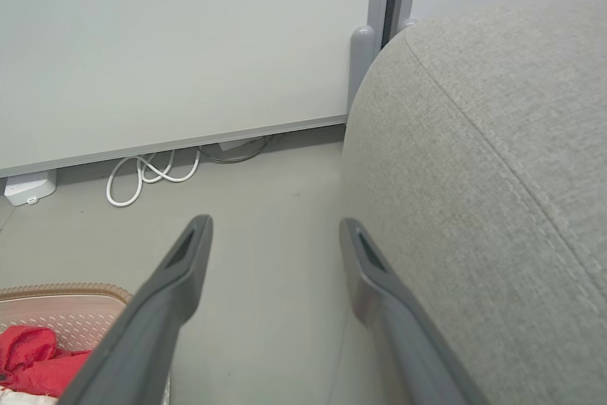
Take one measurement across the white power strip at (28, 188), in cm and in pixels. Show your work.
Real span ≈ 10.2 cm
Edge pixels: (4, 193), (55, 184)
Apparent span = √((55 - 4)² + (193 - 184)²) = 52 px
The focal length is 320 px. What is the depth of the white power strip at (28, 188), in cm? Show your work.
Depth = focal length · real span / apparent span = 320 · 10.2 / 52 = 62.8 cm
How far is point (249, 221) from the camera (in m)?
0.584
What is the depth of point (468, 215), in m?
0.156
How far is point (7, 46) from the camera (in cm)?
47.1
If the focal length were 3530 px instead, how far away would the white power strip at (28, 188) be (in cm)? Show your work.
Depth = focal length · real span / apparent span = 3530 · 10.2 / 52 = 692.4 cm
